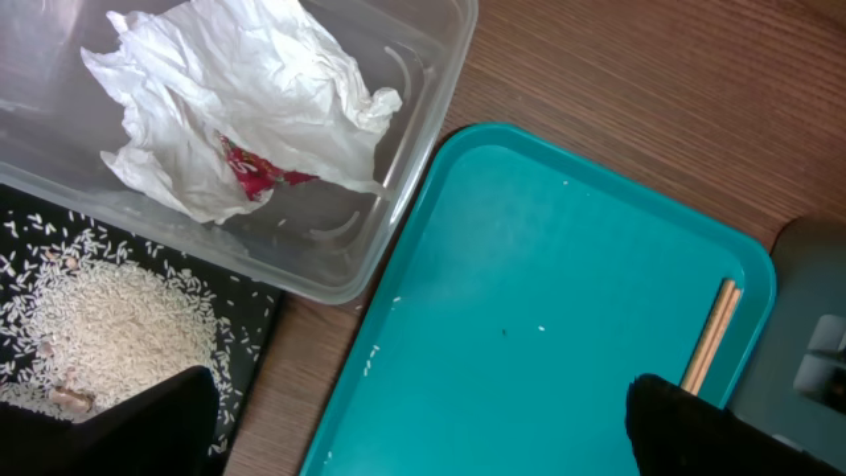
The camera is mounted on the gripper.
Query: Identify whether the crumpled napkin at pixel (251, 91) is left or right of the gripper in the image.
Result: Left, as far as I can tell.
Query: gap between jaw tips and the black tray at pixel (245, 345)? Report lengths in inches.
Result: About 10.6 inches straight-line.
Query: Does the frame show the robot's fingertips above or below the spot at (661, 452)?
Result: The robot's fingertips appear above the spot at (661, 452) in the frame.
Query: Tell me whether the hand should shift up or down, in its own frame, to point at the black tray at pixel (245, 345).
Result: In the gripper's frame, the vertical direction toward the black tray at pixel (245, 345) is down.
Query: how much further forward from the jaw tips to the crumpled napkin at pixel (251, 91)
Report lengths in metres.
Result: Close to 0.216 metres.
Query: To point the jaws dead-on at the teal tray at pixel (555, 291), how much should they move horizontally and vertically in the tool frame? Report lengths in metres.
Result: The sideways and vertical offset from the gripper's axis to the teal tray at pixel (555, 291) is 0.104 metres right and 0.116 metres down.
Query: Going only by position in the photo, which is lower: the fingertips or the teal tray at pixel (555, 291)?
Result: In the photo, the fingertips appear lower than the teal tray at pixel (555, 291).
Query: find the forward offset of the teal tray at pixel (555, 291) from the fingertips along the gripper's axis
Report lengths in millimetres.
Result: 220 millimetres or so.
